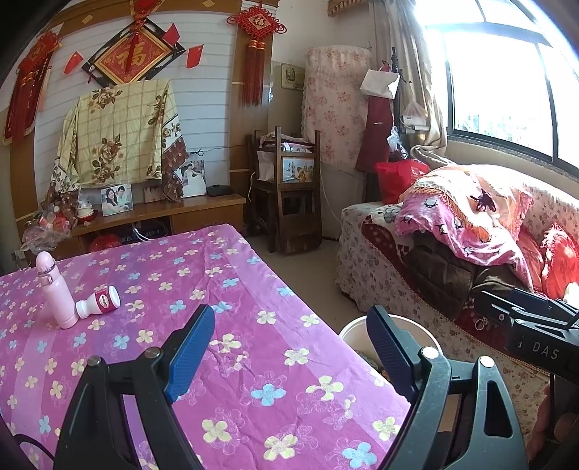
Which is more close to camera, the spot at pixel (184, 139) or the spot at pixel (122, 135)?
The spot at pixel (122, 135), it seems.
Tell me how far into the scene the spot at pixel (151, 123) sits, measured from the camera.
The depth is 45.5 inches.
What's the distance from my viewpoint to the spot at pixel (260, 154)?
Estimated at 63.0 inches.
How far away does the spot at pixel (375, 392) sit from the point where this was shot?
I'd estimate 10.0 inches.
